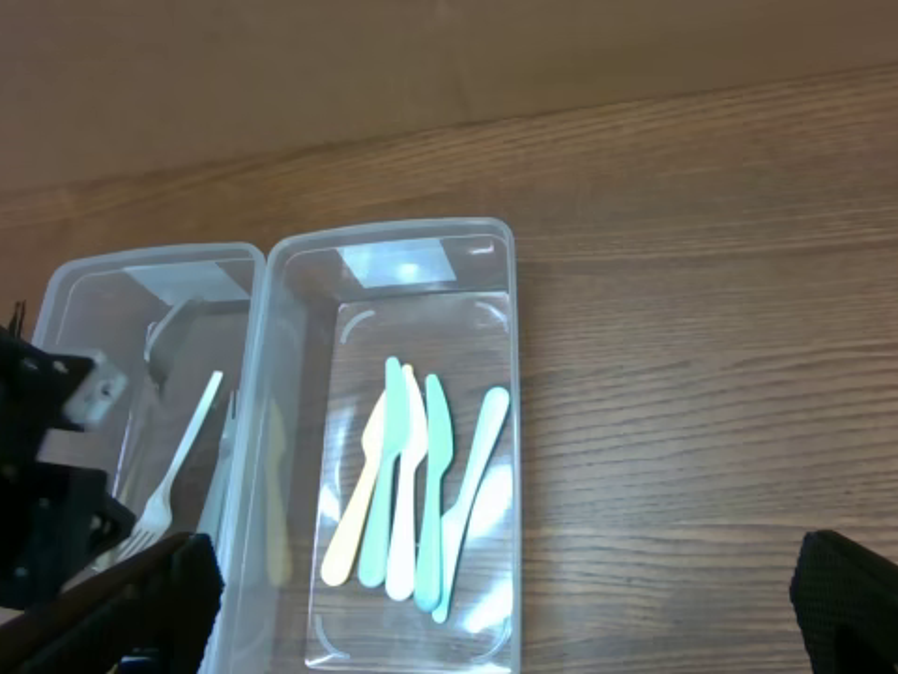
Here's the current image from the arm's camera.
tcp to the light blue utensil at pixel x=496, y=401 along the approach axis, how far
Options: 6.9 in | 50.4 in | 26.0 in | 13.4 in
13.4 in
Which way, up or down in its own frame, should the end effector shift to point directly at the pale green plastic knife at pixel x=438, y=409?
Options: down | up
down
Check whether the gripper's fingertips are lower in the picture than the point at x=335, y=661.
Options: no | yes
no
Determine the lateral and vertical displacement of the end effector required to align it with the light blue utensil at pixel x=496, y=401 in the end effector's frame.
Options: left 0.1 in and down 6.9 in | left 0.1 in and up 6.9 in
left 0.1 in and down 6.9 in
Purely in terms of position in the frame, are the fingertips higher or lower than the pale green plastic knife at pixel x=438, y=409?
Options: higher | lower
lower
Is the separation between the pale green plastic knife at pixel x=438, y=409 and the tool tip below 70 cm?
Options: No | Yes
Yes
